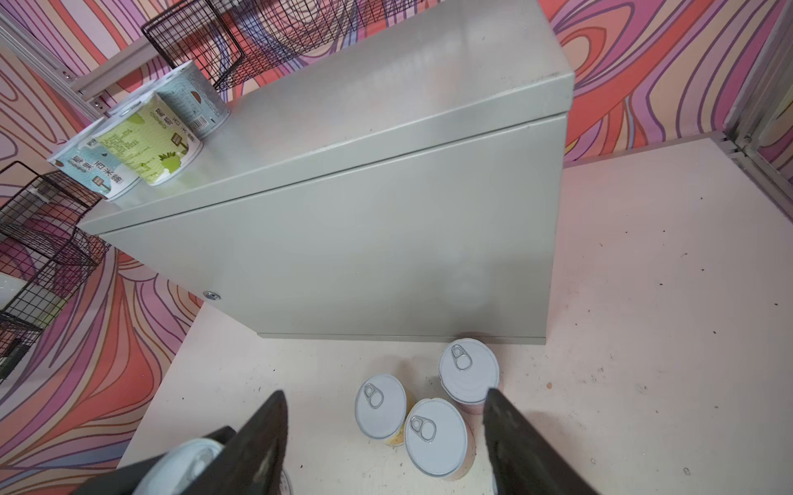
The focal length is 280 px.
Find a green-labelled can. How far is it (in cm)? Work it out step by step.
Position in the image: (144, 135)
Edge pixels: (124, 164), (176, 116)
Span in pixels = sqrt((176 - 124)^2 + (164 - 116)^2) = 71 px
Real span ≈ 7.1 cm
Distance = focal length * real span / span in pixels = 280 * 7.1 / 71 = 28.0 cm
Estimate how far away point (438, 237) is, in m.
0.252
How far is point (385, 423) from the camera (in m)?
0.352
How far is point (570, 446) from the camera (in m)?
0.319
